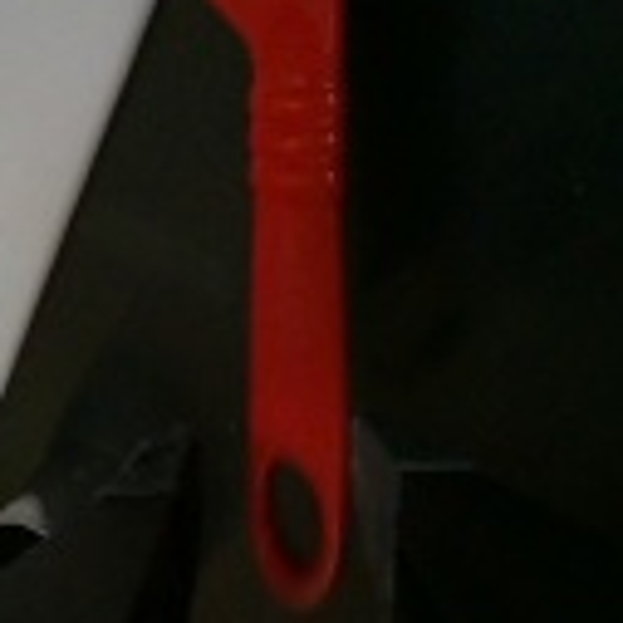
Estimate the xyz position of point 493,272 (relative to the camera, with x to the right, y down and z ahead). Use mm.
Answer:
(35, -6, 154)

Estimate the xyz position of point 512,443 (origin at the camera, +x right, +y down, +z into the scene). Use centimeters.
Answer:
(4.1, 2.1, 16.4)

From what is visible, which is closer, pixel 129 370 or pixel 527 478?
pixel 527 478

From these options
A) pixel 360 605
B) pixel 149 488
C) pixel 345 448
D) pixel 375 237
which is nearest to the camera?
pixel 149 488

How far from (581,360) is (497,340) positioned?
1.6 cm

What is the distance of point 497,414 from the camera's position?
163 mm

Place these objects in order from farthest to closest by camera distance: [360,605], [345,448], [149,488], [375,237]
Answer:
[360,605] > [375,237] > [345,448] > [149,488]

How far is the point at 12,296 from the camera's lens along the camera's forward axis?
7.81 inches

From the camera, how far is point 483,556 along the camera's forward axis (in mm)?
92

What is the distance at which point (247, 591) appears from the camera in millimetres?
203

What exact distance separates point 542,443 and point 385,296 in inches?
1.54

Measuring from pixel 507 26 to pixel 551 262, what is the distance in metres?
0.034

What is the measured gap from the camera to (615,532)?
0.162 meters

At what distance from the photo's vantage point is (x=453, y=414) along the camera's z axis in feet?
0.545

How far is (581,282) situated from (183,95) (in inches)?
3.36

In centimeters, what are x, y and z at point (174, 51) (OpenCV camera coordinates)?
(-2.9, -4.1, 16.4)

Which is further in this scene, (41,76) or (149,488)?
(41,76)

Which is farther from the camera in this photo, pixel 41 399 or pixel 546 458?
pixel 41 399

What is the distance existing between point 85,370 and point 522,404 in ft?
0.359

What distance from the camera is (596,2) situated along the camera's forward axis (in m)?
0.135

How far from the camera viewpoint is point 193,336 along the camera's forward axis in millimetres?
185

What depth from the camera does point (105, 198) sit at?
181mm

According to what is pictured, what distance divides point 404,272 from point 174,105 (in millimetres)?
57
